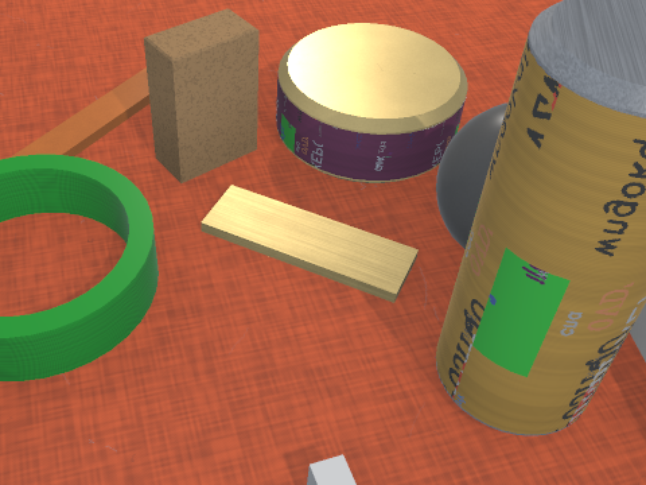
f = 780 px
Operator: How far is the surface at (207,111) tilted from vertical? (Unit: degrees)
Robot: 0
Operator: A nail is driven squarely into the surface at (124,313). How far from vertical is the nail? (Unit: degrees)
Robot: 90
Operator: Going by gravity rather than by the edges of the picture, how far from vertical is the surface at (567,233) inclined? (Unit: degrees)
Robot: 0
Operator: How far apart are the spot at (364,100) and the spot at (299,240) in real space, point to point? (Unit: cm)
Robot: 6.8
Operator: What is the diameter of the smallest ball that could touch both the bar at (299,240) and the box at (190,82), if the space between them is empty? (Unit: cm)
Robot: 1.7
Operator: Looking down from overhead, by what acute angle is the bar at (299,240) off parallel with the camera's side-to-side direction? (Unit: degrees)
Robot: 23
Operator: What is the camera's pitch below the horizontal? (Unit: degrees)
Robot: 45
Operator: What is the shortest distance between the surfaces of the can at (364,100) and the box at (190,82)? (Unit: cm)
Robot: 1.2
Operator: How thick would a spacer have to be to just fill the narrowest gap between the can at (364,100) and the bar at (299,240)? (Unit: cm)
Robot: 2.7
